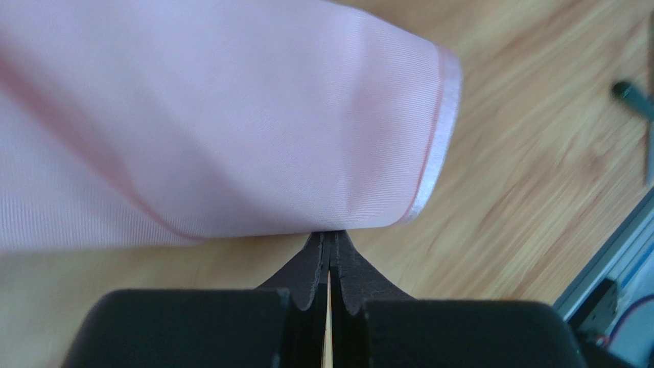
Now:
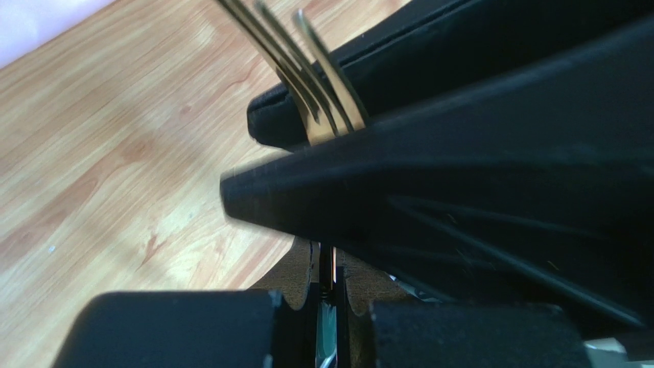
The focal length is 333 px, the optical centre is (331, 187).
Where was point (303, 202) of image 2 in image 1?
moved
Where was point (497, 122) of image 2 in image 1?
moved
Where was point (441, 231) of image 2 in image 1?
moved
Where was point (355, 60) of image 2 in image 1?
moved
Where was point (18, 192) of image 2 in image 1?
out of view
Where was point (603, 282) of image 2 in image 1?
out of view
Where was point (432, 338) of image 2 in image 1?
on the gripper
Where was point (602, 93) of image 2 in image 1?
moved
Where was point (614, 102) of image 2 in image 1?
moved
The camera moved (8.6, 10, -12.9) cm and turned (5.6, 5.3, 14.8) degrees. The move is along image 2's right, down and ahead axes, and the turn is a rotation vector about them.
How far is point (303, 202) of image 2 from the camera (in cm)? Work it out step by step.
Match in image 1: it moved, so can't triangulate
Estimated depth ≈ 6.2 cm
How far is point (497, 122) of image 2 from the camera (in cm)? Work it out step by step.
Match in image 1: it moved, so can't triangulate
Estimated depth ≈ 4.3 cm
